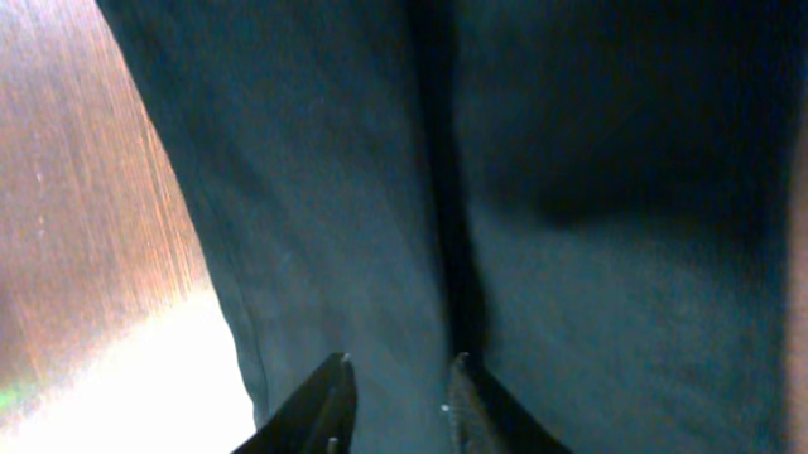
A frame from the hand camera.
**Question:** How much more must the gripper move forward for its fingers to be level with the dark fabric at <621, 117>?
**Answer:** about 1.9 in

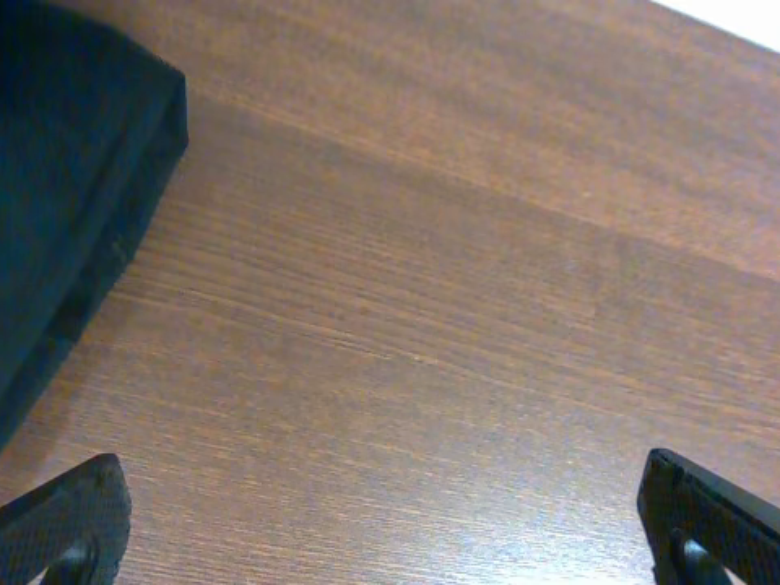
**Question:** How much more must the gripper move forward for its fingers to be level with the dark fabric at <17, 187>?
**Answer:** about 4.6 in

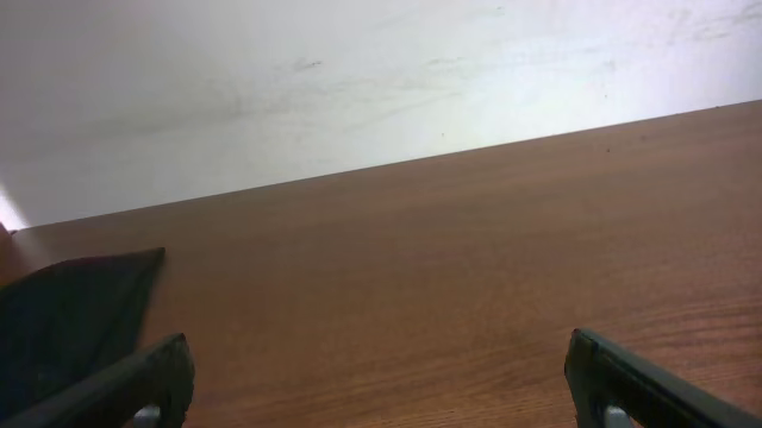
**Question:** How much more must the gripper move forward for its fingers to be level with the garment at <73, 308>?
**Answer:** about 9.2 in

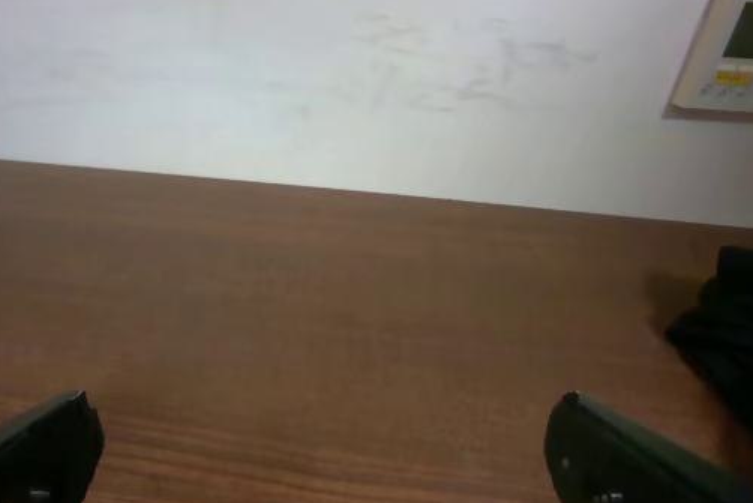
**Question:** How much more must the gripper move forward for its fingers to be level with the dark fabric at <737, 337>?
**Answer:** about 8.8 in

